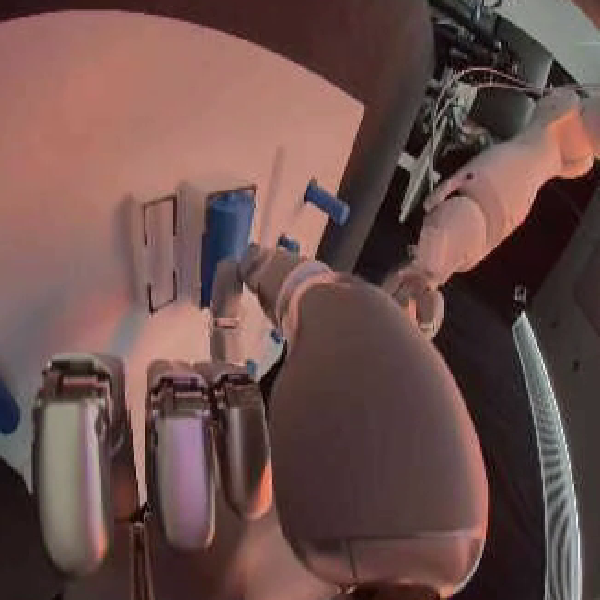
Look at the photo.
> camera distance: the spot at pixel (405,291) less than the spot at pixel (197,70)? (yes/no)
no
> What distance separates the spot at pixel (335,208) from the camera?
approx. 22.7 cm
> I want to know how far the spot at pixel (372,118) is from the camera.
approx. 32.1 cm
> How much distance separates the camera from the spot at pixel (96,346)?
approx. 10.9 cm
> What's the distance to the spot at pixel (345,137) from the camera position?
approx. 27.2 cm
